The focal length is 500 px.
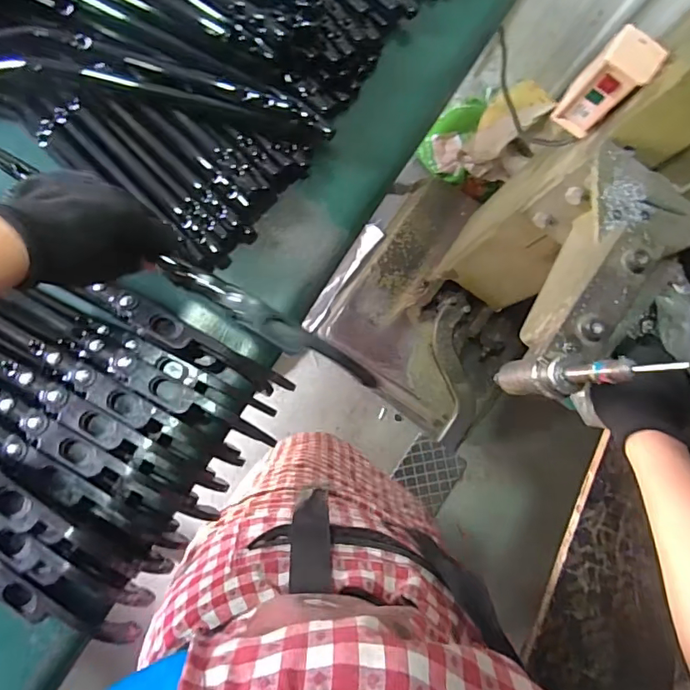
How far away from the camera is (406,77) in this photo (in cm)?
55.8

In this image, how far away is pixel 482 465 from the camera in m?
1.32

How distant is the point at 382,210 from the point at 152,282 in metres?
0.89

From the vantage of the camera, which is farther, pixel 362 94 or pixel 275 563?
pixel 362 94

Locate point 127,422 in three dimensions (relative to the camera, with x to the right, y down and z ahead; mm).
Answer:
(-185, 66, 431)

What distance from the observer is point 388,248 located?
1.23 meters

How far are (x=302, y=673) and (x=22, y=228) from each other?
304mm

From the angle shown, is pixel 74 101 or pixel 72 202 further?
pixel 74 101

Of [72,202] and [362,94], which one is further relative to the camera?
[362,94]

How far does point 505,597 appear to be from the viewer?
49.63 inches

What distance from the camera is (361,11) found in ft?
1.70

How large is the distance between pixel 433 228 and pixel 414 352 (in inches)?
12.25

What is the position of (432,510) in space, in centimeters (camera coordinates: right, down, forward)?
(19.2, 36.4, 111.1)

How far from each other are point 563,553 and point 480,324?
65.5cm

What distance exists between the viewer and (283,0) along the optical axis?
18.60 inches

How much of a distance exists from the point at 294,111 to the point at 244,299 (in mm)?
204

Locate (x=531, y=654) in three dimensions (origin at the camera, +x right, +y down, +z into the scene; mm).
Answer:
(203, 337, 549)

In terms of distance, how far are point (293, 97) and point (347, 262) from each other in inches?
30.14

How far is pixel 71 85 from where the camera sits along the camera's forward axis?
47.7 cm

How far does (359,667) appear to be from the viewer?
0.19 metres

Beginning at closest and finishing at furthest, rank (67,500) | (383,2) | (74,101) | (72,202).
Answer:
(72,202)
(67,500)
(74,101)
(383,2)

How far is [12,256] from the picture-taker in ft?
1.04

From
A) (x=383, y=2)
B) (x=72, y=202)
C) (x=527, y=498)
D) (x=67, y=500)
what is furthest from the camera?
(x=527, y=498)
